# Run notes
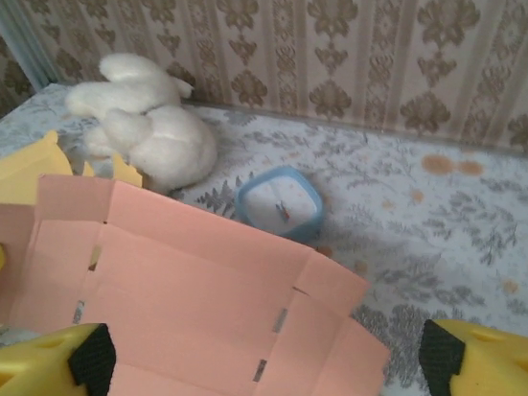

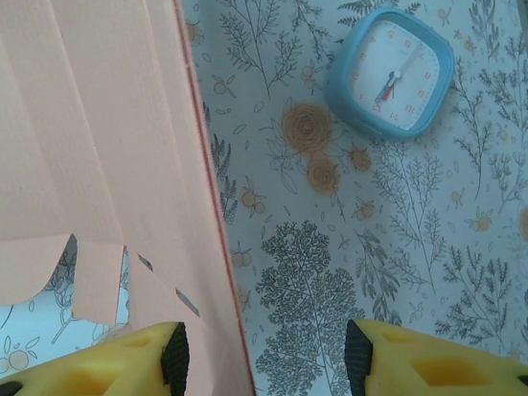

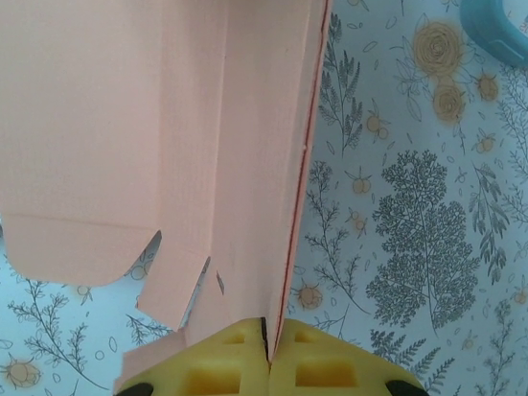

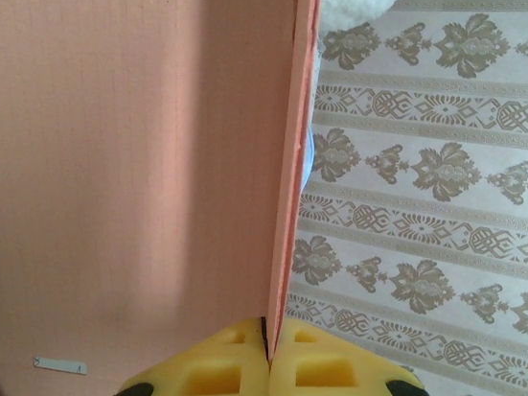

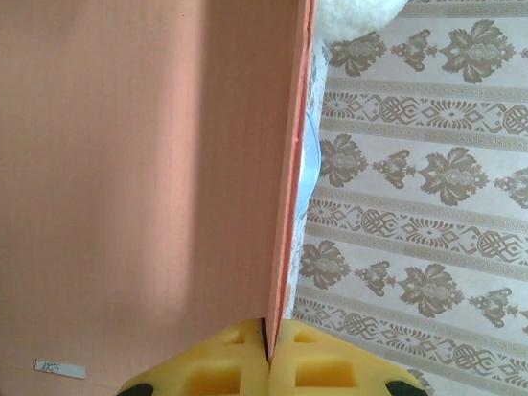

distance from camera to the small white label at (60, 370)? ~14.5 cm
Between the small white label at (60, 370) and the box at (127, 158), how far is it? ~9.0 cm
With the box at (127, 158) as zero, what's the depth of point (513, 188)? ~28.9 cm
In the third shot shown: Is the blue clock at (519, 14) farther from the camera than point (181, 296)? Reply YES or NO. YES
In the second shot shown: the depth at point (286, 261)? ~30.4 cm
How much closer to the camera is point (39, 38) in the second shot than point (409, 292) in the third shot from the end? 12.8 cm
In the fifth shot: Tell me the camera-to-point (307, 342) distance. ~7.8 cm
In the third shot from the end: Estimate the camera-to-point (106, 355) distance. ~25.5 cm
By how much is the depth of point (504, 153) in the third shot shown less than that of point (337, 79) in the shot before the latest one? 15.7 cm
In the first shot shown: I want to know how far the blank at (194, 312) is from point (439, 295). ~25.0 cm
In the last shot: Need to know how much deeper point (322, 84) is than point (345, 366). ~37.1 cm
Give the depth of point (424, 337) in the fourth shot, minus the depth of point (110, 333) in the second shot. 19.9 cm
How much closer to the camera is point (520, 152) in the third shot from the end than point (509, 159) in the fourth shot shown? 9.1 cm
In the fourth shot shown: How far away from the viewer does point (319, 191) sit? ~49.2 cm
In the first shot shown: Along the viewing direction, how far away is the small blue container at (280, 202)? ~44.0 cm
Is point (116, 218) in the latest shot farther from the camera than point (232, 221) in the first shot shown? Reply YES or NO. NO
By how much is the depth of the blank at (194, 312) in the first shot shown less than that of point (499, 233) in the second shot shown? 9.8 cm
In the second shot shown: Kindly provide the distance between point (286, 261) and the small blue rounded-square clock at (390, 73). ~17.3 cm
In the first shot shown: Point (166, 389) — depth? ~28.2 cm
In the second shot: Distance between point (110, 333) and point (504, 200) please ~38.1 cm
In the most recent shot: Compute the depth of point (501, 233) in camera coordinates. ~42.2 cm
